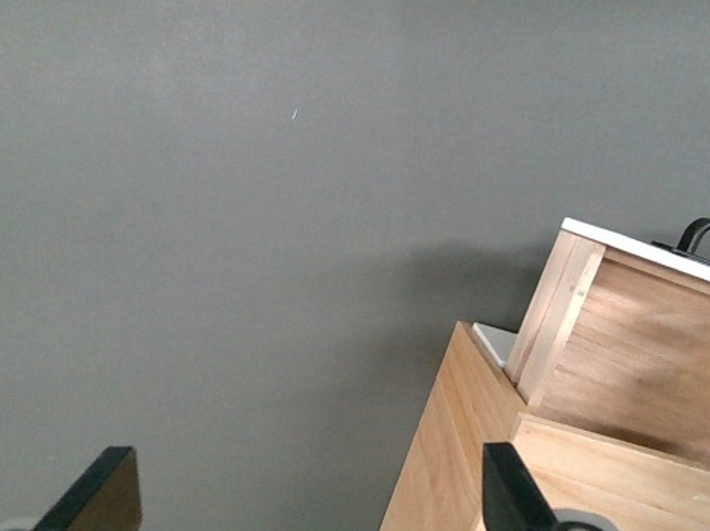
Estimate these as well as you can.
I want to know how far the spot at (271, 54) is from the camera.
around 0.526 m
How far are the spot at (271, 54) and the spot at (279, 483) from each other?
around 0.434 m
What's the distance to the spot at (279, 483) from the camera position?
around 0.629 m
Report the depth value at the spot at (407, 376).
around 0.603 m
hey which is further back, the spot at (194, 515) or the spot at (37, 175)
the spot at (194, 515)
